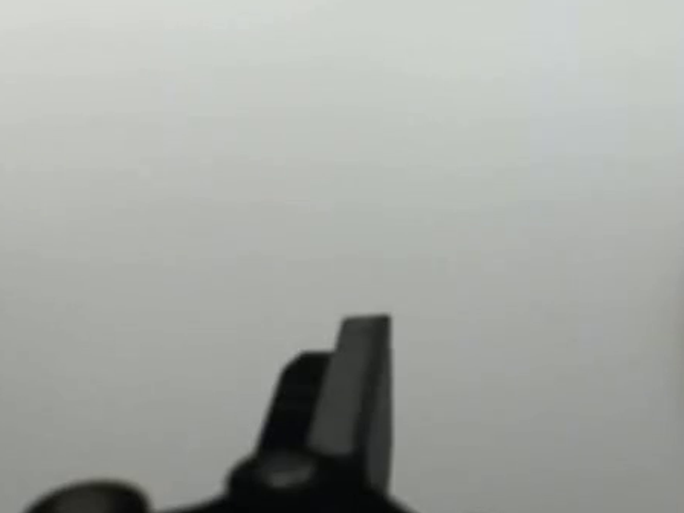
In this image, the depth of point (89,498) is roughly 11.1cm.
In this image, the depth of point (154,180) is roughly 58.3cm.
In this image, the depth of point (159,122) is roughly 58.0cm.
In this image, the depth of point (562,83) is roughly 59.1cm.
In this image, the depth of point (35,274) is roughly 58.6cm.
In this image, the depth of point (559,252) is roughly 60.0cm.
